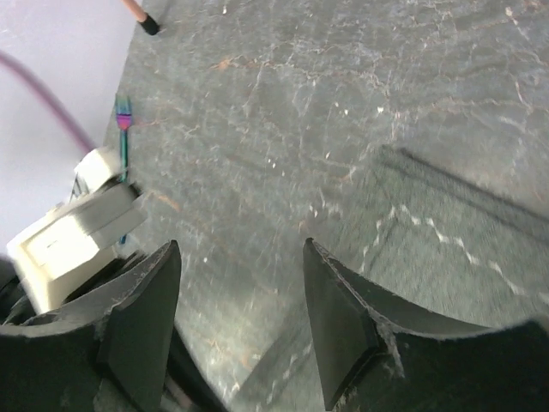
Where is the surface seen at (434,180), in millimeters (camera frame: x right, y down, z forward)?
(90, -14, 218)

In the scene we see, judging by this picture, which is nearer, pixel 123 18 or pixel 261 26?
pixel 261 26

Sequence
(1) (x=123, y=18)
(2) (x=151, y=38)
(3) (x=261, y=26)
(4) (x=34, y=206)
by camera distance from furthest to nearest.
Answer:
(4) (x=34, y=206)
(1) (x=123, y=18)
(2) (x=151, y=38)
(3) (x=261, y=26)

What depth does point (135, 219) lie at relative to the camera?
7.44 inches

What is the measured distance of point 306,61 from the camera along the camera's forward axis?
0.292 meters

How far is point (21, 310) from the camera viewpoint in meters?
0.207

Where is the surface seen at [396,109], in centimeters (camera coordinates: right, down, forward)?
(7.5, -6.0, 23.6)

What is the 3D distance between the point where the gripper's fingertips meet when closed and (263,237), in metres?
0.169

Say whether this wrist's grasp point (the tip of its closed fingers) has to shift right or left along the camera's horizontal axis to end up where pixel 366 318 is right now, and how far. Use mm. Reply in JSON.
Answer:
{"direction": "right", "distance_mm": 32}

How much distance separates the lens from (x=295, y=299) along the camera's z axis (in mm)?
288

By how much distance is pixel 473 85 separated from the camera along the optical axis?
20.6 centimetres

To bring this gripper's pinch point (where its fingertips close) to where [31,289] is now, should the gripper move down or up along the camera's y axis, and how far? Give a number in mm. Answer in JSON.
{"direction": "down", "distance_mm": 25}

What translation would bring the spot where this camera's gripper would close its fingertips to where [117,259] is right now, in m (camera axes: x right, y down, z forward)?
(-0.086, 0.016, 0.077)

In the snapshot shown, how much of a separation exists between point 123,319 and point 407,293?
0.611 feet

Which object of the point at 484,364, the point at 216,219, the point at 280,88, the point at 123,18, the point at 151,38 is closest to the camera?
the point at 484,364

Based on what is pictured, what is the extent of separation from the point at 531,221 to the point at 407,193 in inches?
2.46

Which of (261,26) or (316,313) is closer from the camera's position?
(316,313)

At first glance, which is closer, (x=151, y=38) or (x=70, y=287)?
(x=70, y=287)

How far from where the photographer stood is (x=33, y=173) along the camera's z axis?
66.7 cm

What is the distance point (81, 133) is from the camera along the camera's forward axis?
2.194 feet

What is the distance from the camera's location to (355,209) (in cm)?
25.3

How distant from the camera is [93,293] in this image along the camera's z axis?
89mm

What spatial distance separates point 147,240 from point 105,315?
1.407 ft

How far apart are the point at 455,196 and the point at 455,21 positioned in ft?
0.320

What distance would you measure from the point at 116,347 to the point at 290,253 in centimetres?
22.5

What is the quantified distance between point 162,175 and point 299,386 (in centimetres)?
29.7

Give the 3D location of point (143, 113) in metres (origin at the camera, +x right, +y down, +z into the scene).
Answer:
(-0.184, -0.130, 0.507)
